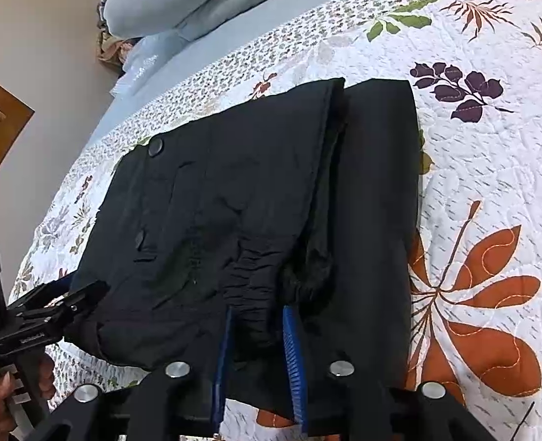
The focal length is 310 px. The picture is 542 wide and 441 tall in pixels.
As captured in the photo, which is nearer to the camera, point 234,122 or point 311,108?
point 311,108

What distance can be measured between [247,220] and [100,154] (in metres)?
0.810

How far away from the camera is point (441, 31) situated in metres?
0.234

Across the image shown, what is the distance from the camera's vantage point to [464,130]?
175mm

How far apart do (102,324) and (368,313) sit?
0.592 feet

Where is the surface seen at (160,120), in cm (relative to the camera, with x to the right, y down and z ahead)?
(-24.0, -22.3, 61.1)

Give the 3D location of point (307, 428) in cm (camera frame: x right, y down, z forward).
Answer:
(1.0, 5.1, 6.1)

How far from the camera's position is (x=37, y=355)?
0.674 feet

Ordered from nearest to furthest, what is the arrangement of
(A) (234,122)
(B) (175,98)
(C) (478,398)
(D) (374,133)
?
(C) (478,398) < (D) (374,133) < (A) (234,122) < (B) (175,98)

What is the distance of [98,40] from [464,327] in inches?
89.23

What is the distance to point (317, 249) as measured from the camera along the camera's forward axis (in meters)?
0.134

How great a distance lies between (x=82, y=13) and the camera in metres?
1.414

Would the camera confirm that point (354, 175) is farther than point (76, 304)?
No

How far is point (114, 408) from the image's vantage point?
61mm

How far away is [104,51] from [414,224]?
208.7cm

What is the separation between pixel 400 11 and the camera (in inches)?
11.67

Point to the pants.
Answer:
(257, 203)

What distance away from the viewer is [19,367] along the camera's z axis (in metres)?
0.179
